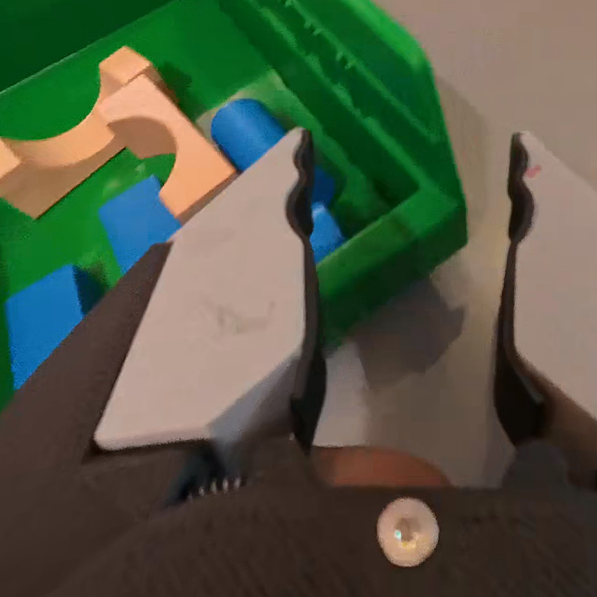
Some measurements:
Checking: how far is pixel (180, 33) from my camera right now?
About 31.3 cm
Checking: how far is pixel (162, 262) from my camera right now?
About 9.6 cm
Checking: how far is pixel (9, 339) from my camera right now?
About 26.1 cm
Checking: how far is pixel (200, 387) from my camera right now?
About 7.7 cm
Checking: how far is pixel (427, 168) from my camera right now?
About 15.6 cm
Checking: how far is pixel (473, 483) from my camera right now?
About 17.1 cm
